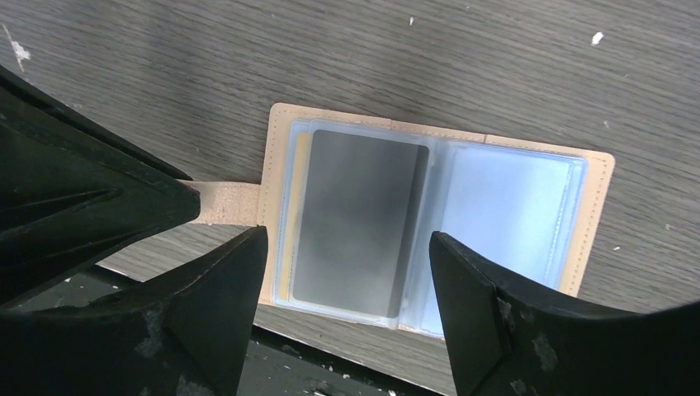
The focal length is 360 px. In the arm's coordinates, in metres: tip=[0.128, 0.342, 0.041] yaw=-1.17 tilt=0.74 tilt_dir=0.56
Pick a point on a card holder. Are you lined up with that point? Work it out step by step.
Card holder: pixel (375, 181)
Spot straight below the gripper: (352, 226)
Error right in the picture ~ 0.011 m
Error up in the picture ~ 0.023 m
Picture right, in the arm's axes = (cos(yaw), sin(yaw)) = (cos(-1.17), sin(-1.17)) = (0.390, -0.921)
Picture up, in the arm's axes = (-sin(yaw), cos(yaw)) = (0.921, 0.390)
Move = error right * picture right + error up * picture up = 0.011 * (0.390, -0.921) + 0.023 * (0.921, 0.390) = (0.025, -0.001) m
Goal = tip + move = (0.128, 0.342) + (0.025, -0.001) = (0.153, 0.341) m
Length of the move = sqrt(0.025**2 + (-0.001)**2) = 0.025 m
Lined up (within 0.02 m)? 0.025 >= 0.02, so no
